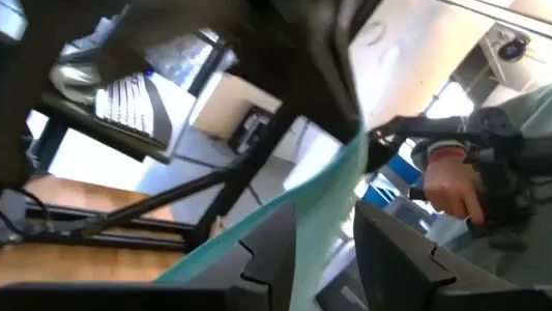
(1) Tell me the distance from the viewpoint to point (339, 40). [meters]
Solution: 0.163m.
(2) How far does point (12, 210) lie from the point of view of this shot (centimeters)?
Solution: 50.9cm.
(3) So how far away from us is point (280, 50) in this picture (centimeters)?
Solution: 15.3cm.
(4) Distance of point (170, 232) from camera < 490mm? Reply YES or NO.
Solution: NO.
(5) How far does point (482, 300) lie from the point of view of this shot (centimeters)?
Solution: 4.1cm.
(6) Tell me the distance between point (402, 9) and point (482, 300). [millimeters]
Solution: 3444mm.
